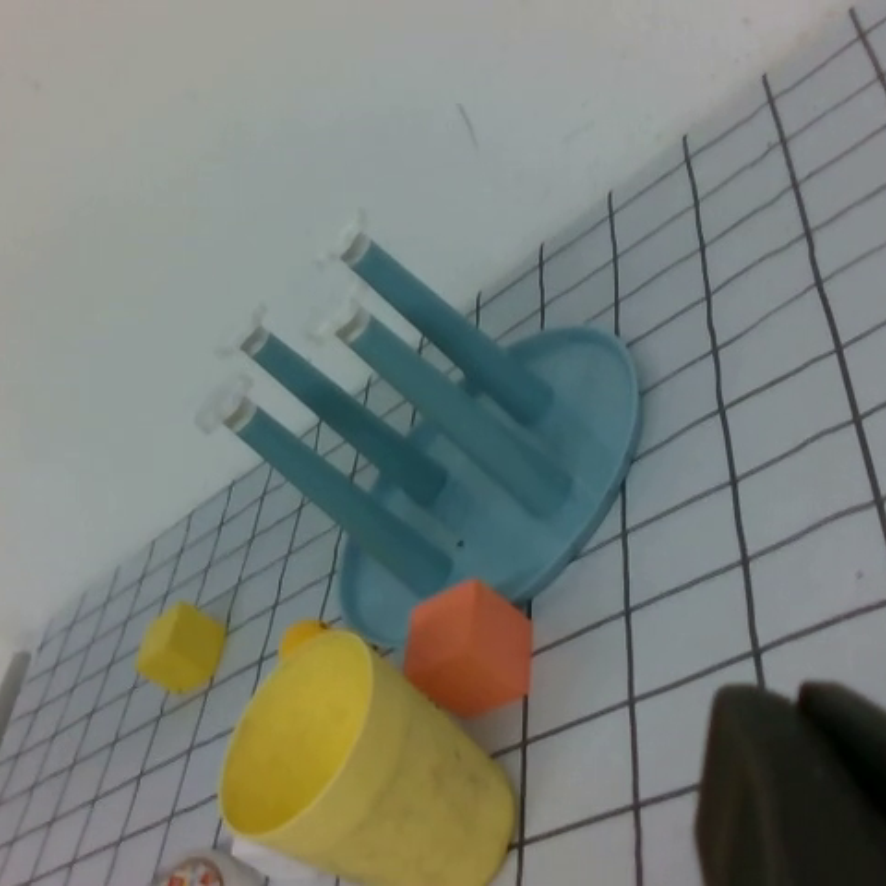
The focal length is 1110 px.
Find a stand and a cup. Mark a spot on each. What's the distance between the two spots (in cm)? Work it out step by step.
Stand: pixel (574, 416), depth ≈ 45.6 cm
Cup: pixel (366, 776), depth ≈ 31.8 cm
Offset in the image plane ≈ 14.0 cm
Depth offset = 45.6 − 31.8 = 13.8 cm
Distance = √(offset in the image plane² + depth offset²) = √(14.0² + 13.8²) = 19.7 cm
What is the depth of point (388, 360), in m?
0.402
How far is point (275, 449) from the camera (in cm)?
42.8
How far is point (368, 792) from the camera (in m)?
0.319
